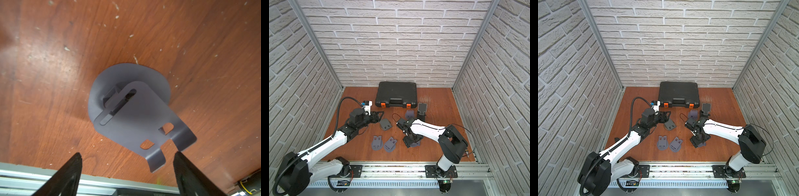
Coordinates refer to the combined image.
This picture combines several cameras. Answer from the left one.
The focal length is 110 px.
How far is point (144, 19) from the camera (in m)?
0.080
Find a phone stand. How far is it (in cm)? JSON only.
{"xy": [138, 115], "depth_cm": 9.6}
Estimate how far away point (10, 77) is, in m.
0.085
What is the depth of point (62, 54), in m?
0.083
